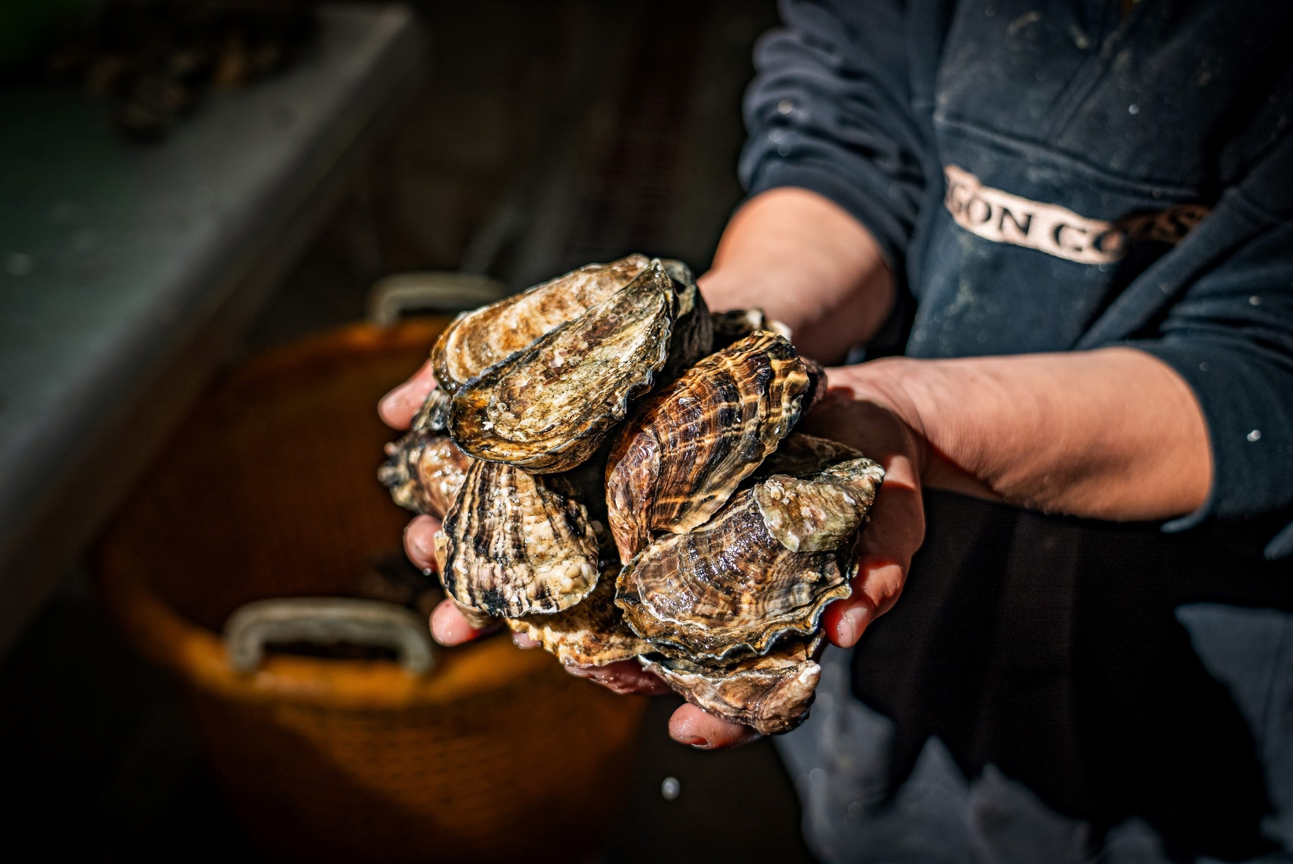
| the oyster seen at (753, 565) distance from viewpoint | 42.5 cm. |
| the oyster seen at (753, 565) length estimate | 10.9 cm. |
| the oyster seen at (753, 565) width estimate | 5.2 cm. |
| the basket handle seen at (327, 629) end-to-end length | 11.2 cm. |
